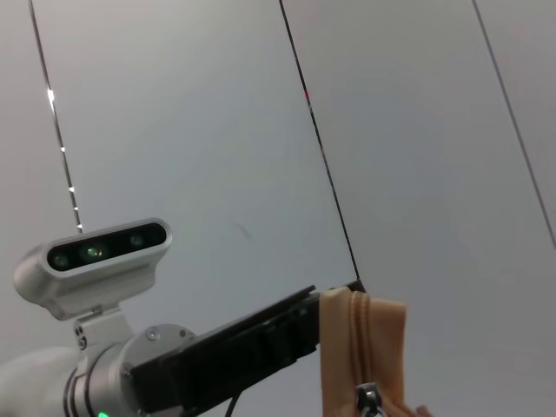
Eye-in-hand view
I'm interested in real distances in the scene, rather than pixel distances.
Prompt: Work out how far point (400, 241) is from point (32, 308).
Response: 52.1 centimetres

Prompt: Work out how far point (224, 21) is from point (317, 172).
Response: 29.6 centimetres

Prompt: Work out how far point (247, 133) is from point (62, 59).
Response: 29.5 centimetres

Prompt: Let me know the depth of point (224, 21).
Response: 88.2 centimetres

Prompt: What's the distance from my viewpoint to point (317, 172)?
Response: 88.8 centimetres

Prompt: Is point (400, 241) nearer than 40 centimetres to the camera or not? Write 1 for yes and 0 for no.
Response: 0

